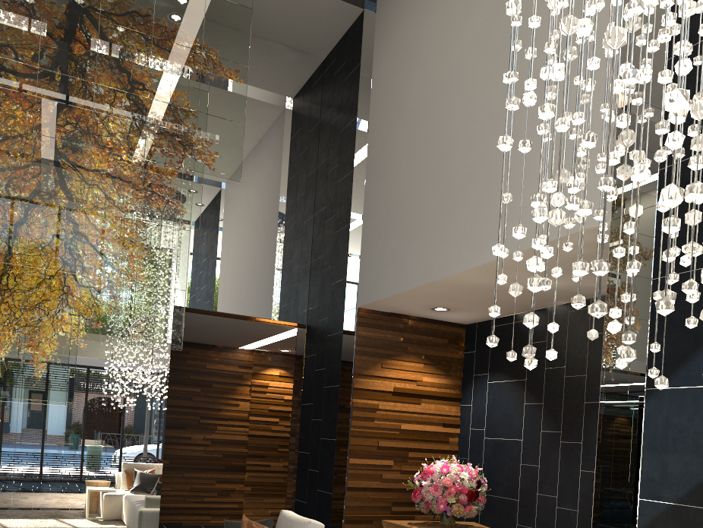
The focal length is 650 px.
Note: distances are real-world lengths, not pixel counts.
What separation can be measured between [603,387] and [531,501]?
2522 mm

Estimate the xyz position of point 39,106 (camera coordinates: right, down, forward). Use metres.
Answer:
(-2.66, -1.29, 6.15)

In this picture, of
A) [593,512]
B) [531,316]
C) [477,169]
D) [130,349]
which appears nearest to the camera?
[531,316]

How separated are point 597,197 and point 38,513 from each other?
5736mm

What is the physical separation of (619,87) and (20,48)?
5.84m

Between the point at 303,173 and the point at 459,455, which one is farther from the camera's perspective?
the point at 303,173

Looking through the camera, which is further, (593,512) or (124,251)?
(124,251)

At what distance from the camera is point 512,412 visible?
239 inches

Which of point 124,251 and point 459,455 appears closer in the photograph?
point 124,251

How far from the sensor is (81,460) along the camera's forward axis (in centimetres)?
641

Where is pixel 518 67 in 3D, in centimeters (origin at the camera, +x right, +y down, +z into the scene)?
(113, -127, 486)

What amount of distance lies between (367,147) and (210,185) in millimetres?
1837

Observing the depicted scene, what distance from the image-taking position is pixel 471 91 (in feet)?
17.6

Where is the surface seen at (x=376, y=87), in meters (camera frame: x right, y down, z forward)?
(0.25, -1.66, 7.03)

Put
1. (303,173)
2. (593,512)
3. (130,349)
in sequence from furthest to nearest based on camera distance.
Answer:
1. (303,173)
2. (130,349)
3. (593,512)

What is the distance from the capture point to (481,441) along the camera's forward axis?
6.40 m

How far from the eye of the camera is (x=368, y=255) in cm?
653

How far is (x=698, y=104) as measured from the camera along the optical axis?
1596 millimetres

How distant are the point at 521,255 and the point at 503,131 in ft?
9.22

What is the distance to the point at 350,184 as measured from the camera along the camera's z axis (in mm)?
7238

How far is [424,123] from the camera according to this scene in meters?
5.96

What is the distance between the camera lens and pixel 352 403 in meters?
6.33

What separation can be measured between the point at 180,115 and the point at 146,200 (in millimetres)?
889
